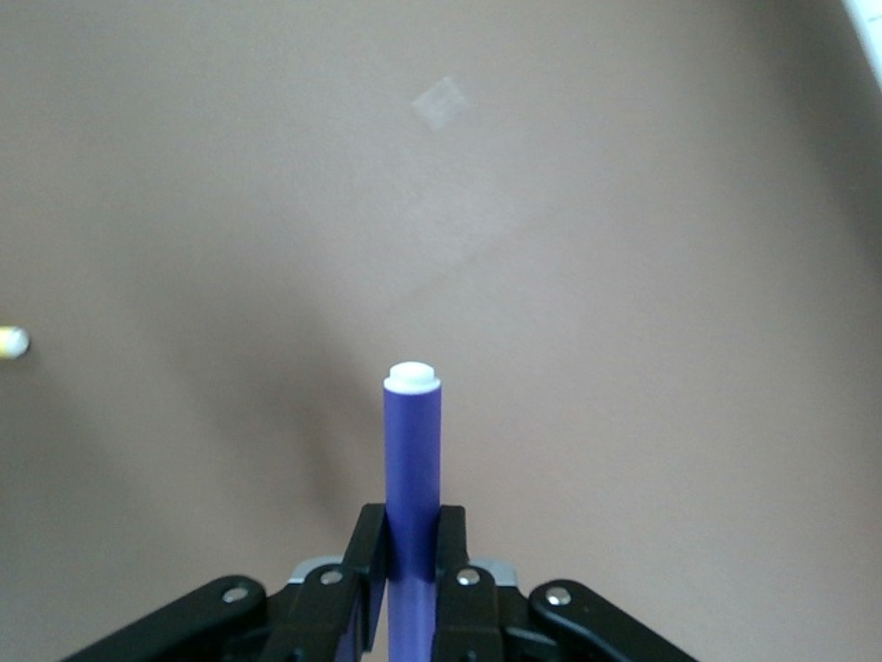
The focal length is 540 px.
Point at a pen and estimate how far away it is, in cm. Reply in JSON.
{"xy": [412, 440], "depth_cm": 14.0}
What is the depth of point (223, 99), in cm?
32.7
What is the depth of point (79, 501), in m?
0.343
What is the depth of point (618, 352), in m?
0.367
